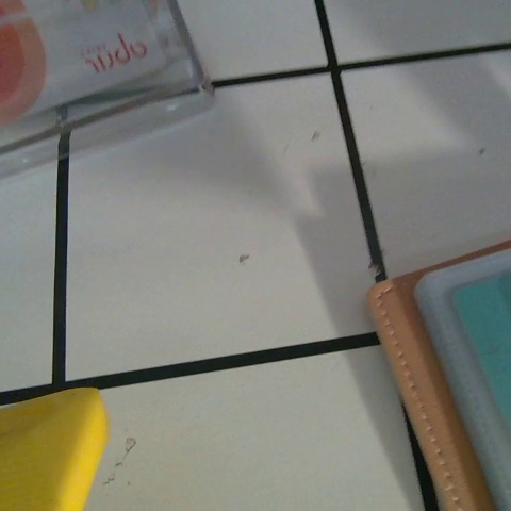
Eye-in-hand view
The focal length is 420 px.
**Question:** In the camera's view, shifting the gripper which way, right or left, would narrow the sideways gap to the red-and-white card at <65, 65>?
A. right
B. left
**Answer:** B. left

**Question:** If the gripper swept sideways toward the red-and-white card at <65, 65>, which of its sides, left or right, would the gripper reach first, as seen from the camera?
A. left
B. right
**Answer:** B. right

